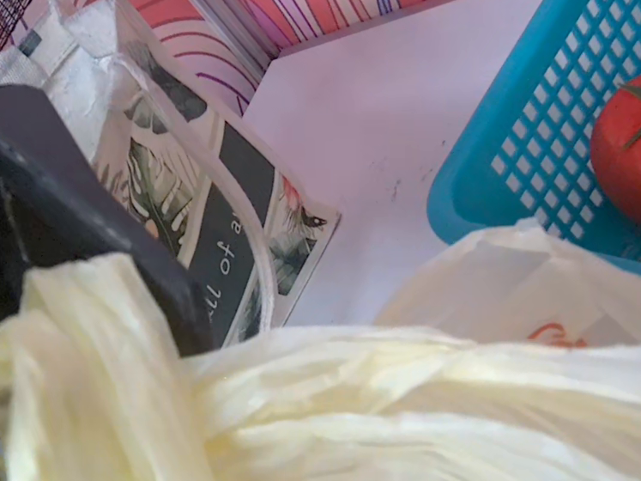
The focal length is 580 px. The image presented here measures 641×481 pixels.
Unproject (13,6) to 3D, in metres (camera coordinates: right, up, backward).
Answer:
(-0.326, 0.227, -0.618)

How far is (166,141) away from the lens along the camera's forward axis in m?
0.36

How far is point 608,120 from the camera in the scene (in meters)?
0.32

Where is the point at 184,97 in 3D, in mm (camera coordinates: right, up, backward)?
(-96, 89, -405)

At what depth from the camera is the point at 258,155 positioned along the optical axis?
0.46 metres

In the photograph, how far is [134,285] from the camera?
0.10 m

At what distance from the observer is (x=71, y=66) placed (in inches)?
17.88

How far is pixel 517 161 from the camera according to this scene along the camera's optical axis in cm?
32.1

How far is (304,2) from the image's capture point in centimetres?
75.0

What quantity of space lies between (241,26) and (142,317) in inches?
30.05

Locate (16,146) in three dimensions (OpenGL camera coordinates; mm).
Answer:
(-63, 18, -117)

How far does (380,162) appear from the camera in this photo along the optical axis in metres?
0.53

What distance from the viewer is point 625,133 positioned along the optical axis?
12.13 inches
